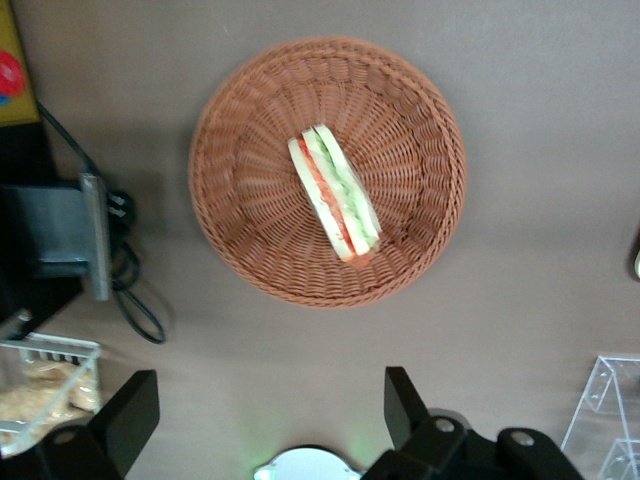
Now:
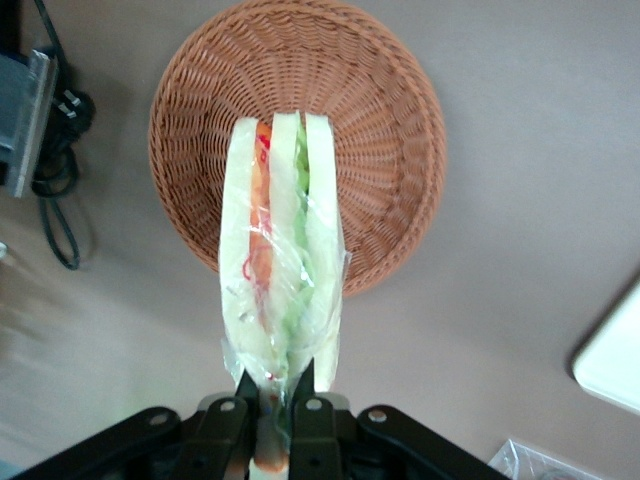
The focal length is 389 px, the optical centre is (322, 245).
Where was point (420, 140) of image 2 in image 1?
[430, 125]
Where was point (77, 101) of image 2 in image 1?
[121, 200]
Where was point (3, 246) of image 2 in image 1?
[96, 344]
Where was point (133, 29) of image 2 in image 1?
[146, 122]
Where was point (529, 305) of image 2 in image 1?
[576, 231]
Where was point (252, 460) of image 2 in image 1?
moved
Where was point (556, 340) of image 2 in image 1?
[612, 253]
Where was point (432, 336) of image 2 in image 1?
[497, 289]
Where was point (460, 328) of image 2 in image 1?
[520, 273]
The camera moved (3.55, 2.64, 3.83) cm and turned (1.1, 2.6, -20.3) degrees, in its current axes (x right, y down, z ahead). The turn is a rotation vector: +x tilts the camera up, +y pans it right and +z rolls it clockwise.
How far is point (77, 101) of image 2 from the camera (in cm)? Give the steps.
In image 1: (121, 200)
Lens distortion: small
Corrected for the turn = (121, 200) rotated by (-1.1, -2.6, 20.3) degrees = (127, 135)
Parallax in x = 127 - 77 = 50 px
Pixels from centre = 127 - 322 = -195 px
Depth = (focal length · move right - pixels from centre · move ahead) / parallax = (389 · 3.55 - (-195) · 3.83) / 50 = (1380.95 - (-746.85)) / 50 = 2127.8 / 50 = 42.6 cm
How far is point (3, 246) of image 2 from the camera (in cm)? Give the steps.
In image 1: (96, 344)
Lens distortion: small
Corrected for the turn = (96, 344) rotated by (-1.1, -2.6, 20.3) degrees = (49, 264)
Parallax in x = 49 - 3 = 46 px
Pixels from centre = 49 - 322 = -273 px
Depth = (focal length · move right - pixels from centre · move ahead) / parallax = (389 · 3.55 - (-273) · 3.83) / 46 = (1380.95 - (-1045.59)) / 46 = 2426.54 / 46 = 52.8 cm
